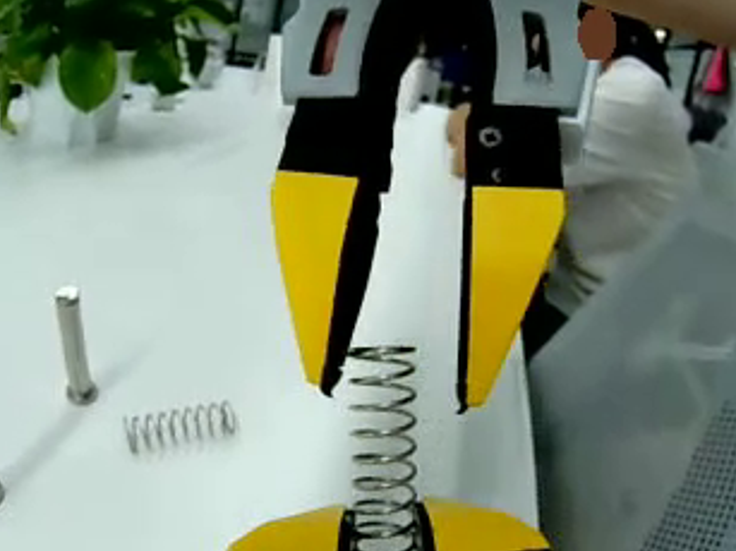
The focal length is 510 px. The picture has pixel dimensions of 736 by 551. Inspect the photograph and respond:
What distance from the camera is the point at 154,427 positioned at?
22.0 centimetres

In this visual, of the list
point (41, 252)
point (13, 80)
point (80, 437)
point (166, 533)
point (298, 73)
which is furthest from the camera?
point (13, 80)

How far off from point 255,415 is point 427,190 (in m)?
0.486

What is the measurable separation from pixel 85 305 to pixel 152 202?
0.645 ft

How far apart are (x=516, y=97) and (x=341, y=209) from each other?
50 mm

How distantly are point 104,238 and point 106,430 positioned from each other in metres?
0.217

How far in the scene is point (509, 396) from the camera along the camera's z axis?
0.969ft

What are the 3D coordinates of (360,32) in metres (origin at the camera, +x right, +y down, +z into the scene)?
(-0.002, -0.066, 0.127)

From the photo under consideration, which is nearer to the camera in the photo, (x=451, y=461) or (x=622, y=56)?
(x=451, y=461)

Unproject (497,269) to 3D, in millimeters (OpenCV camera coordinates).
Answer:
(27, -1, 103)

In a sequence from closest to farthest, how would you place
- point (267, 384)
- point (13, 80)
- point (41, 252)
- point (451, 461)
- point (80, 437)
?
point (80, 437) < point (451, 461) < point (267, 384) < point (41, 252) < point (13, 80)

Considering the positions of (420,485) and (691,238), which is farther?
(691,238)

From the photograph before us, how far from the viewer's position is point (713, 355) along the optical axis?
0.699 feet

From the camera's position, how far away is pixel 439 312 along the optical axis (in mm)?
375

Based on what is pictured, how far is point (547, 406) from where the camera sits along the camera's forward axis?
0.965ft

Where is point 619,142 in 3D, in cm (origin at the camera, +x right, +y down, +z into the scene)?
(39.1, -20.6, 70.5)

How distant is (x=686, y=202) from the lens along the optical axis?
276 millimetres

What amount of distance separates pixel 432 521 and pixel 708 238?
251 mm

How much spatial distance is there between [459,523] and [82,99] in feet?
1.960

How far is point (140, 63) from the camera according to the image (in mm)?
567

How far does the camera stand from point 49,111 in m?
0.553

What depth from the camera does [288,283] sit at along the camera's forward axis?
0.368ft

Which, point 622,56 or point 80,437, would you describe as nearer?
point 80,437
